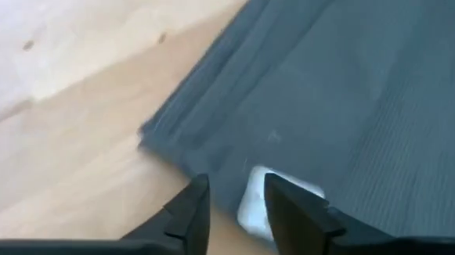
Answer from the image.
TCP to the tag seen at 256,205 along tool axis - 4 centimetres
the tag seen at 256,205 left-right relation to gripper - right
